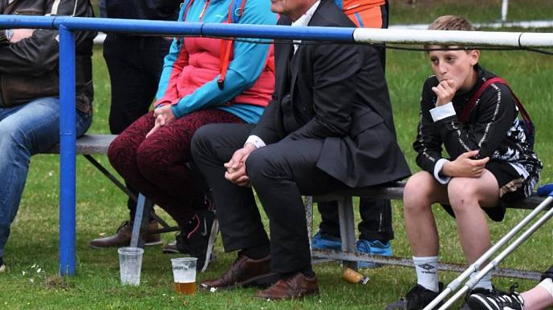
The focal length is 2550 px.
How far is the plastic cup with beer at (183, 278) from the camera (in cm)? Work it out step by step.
Opposite edges: (183, 257), (183, 294)
Real size ≈ 15.1 cm
Size in the image = 294 - 257 = 37 px
Distance from the camera = focal length * real size / size in the image = 2550 * 15.1 / 37 = 1040.7 cm
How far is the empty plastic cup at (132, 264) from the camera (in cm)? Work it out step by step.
Opposite edges: (131, 247), (126, 285)
Real size ≈ 16.1 cm
Size in the image = sqrt((131 - 126)^2 + (285 - 247)^2) = 38 px
Distance from the camera = focal length * real size / size in the image = 2550 * 16.1 / 38 = 1080.4 cm
